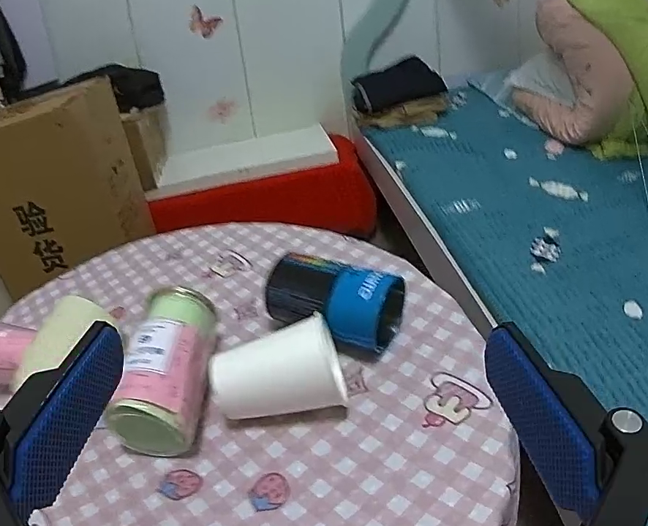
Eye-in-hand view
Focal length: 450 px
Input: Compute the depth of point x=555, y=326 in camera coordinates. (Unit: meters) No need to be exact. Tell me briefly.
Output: Roughly 0.73 m from the viewpoint.
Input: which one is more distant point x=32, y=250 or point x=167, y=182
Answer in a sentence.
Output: Point x=167, y=182 is more distant.
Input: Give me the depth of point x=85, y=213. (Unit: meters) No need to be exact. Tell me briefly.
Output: Close to 1.07 m.
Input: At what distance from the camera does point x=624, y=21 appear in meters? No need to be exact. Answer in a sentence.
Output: I'd say 1.03 m.
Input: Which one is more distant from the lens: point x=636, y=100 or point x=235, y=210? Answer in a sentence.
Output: That's point x=235, y=210.
